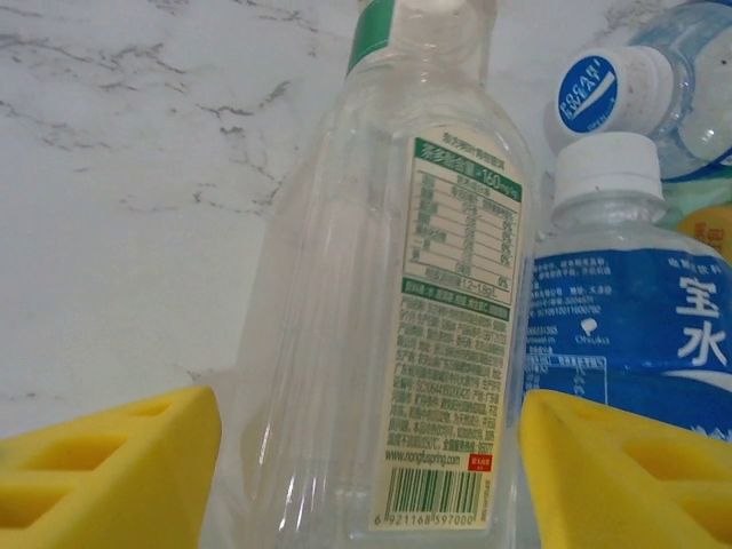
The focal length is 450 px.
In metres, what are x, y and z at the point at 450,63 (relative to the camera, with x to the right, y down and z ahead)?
(0.022, -0.054, 0.114)

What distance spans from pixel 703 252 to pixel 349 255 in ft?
0.295

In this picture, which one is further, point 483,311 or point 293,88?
point 293,88

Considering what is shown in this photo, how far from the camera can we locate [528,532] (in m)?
0.141

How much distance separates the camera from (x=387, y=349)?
7.9 cm

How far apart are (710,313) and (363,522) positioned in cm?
9.1

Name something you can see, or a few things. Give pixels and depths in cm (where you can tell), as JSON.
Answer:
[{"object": "Pocari Sweat bottle", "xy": [635, 85], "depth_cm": 13.7}, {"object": "blue-label bottle", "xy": [625, 331], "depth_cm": 10.3}, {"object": "clear bottle", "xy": [376, 343]}]

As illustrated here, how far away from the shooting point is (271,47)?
149 mm

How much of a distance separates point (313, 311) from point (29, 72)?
0.112 m

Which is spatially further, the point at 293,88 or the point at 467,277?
the point at 293,88

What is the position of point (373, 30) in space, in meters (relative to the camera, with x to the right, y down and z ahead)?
(0.002, -0.065, 0.119)

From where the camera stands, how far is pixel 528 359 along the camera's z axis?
0.392 ft

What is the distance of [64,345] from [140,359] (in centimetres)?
1.8

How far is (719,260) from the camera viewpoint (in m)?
0.110

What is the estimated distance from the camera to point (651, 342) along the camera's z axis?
10.1cm

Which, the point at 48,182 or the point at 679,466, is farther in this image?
the point at 48,182

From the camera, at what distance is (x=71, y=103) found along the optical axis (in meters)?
0.125

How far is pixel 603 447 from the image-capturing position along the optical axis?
69 millimetres
